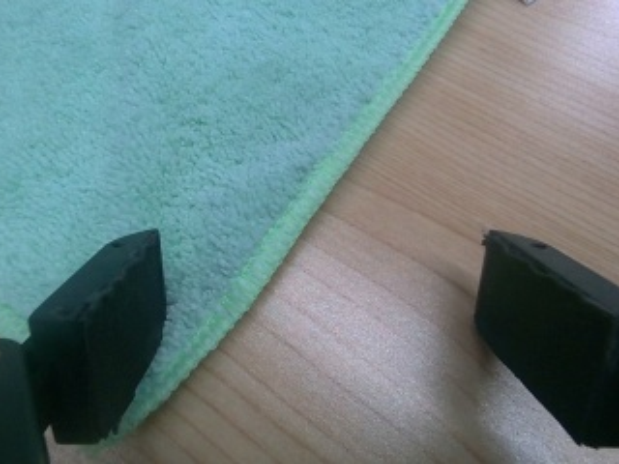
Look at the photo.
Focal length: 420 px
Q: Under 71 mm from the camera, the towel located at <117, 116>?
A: no
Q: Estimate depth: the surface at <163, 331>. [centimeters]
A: 9.1 cm
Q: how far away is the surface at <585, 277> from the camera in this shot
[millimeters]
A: 70 mm
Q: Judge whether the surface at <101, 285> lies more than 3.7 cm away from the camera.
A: yes
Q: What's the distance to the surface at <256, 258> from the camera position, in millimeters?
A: 109 mm
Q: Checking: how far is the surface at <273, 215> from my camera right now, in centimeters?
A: 11.5 cm
